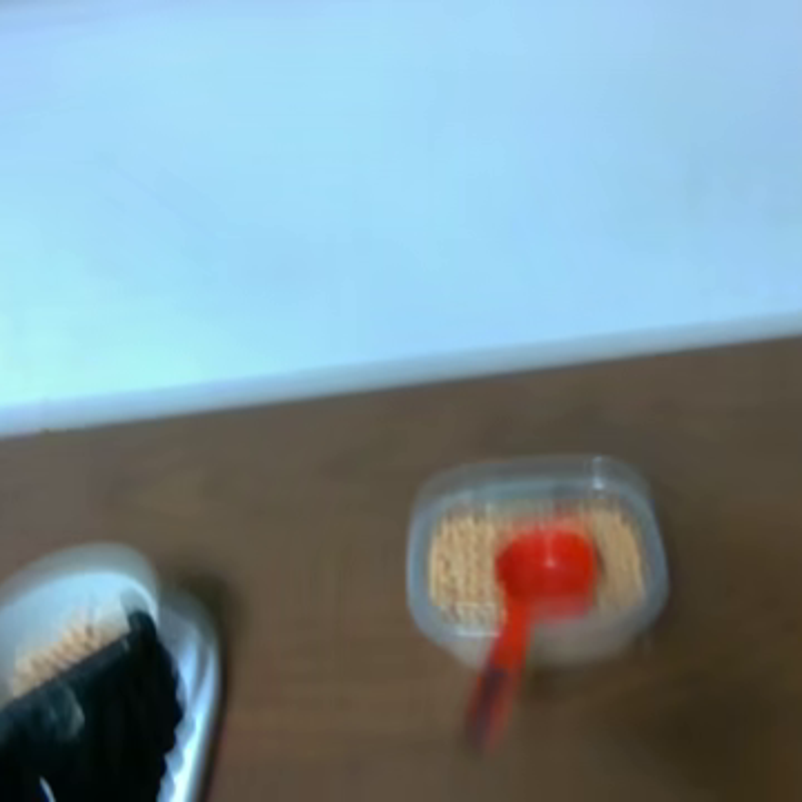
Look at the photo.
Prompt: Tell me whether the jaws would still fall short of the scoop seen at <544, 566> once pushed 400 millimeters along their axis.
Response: Nope.

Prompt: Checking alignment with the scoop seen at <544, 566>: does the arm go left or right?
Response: Right.

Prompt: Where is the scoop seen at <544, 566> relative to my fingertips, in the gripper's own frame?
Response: Right: 22 millimeters, down: 201 millimeters, forward: 280 millimeters.

